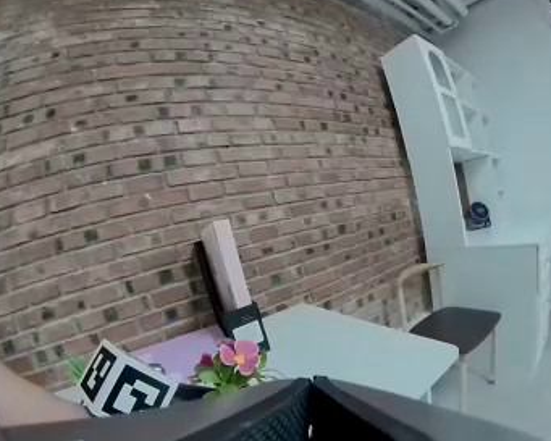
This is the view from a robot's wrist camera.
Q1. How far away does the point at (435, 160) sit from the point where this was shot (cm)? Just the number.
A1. 111.4

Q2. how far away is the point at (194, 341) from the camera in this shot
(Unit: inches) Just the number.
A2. 24.8

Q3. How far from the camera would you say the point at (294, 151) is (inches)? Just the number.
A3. 39.7

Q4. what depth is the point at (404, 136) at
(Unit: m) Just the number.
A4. 1.257

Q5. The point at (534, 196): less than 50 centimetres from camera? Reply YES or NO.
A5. NO

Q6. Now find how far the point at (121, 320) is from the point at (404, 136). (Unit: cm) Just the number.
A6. 154.6

